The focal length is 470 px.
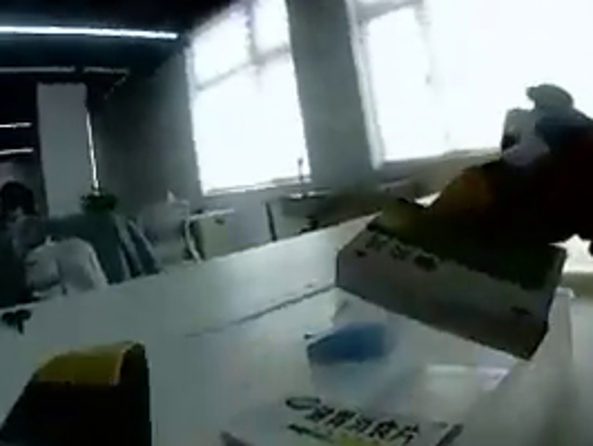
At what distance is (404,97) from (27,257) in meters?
2.46

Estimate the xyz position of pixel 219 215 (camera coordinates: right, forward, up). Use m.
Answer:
(-0.634, 3.868, 0.050)

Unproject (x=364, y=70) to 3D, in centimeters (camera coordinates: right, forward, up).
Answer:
(46.4, 316.7, 106.7)

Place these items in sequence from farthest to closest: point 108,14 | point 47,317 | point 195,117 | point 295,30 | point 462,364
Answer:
point 195,117 → point 108,14 → point 295,30 → point 47,317 → point 462,364

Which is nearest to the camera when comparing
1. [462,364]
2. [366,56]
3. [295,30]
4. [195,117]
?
[462,364]

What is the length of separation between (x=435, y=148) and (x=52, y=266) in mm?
2337

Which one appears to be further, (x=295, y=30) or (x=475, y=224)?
(x=295, y=30)

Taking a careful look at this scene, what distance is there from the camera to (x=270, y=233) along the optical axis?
3.81 meters

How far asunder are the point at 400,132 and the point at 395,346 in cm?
275.7

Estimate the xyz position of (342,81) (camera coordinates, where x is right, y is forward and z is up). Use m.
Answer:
(0.320, 3.314, 1.024)

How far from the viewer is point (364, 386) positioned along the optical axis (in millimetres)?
405

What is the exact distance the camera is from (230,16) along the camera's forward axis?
4318mm

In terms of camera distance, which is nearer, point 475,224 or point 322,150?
point 475,224

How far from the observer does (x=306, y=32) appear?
11.539 ft

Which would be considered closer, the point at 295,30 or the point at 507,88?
the point at 507,88

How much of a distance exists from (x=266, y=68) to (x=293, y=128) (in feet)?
2.06

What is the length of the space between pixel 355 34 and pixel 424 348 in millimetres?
3083

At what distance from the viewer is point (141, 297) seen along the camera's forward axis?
3.150ft

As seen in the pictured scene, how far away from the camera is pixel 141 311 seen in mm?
837

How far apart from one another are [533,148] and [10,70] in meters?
5.84

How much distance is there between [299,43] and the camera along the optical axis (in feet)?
11.79

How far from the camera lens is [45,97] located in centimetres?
533.8

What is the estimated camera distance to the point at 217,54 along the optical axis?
453.6 centimetres
